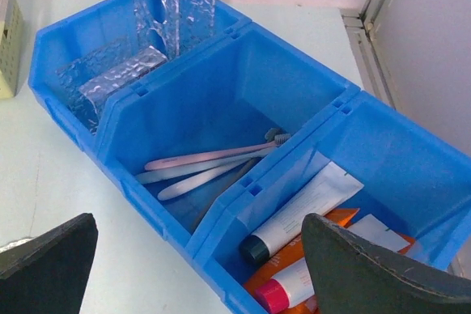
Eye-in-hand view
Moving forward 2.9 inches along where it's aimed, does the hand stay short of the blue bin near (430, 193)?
yes
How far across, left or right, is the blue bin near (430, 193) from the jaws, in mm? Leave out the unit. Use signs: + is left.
-237
